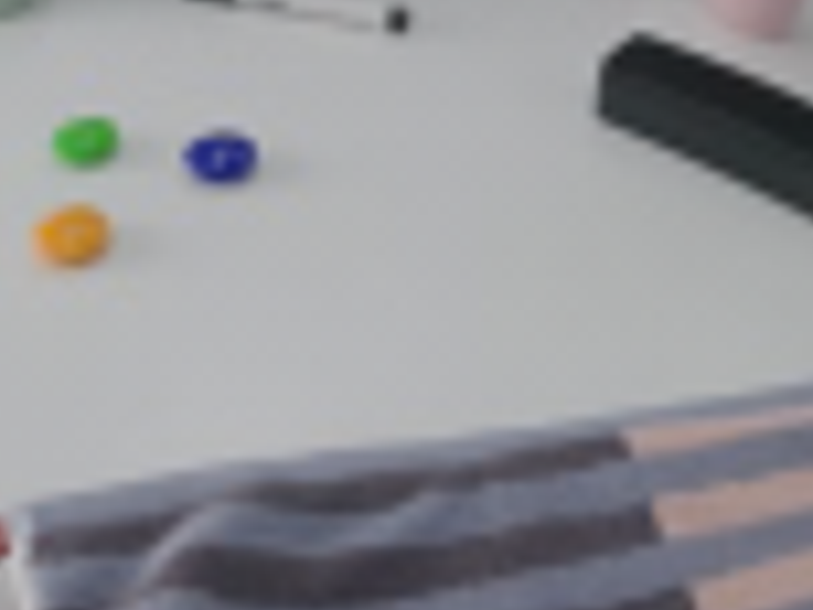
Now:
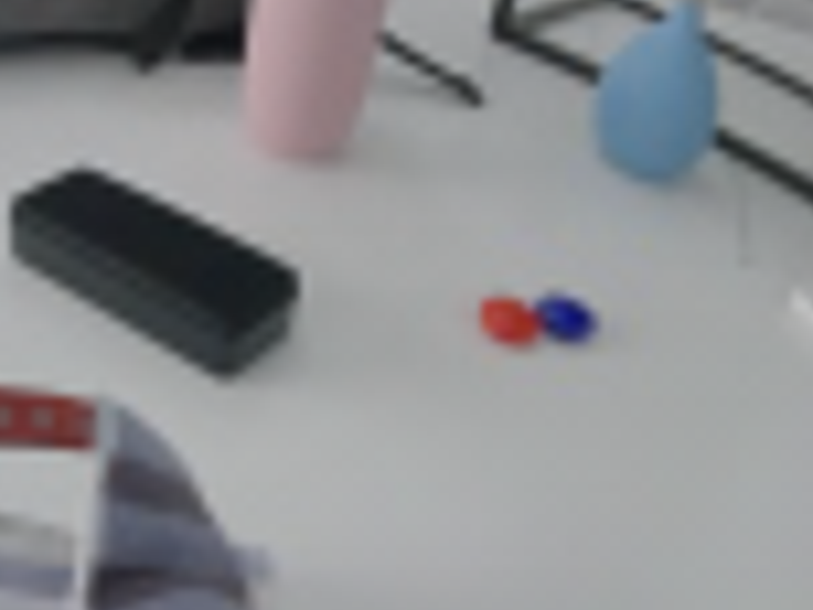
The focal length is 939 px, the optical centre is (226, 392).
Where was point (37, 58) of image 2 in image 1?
out of view
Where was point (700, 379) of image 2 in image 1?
out of view
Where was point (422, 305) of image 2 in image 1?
out of view
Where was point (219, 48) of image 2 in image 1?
out of view
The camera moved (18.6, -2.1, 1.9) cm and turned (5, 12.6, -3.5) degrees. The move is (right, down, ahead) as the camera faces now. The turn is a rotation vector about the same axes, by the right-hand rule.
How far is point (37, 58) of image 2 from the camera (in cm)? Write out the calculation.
In image 1: out of view, so can't triangulate
Depth by eye ~ 61.8 cm
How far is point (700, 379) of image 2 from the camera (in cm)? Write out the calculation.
In image 1: out of view, so can't triangulate
Depth by eye ~ 43.2 cm
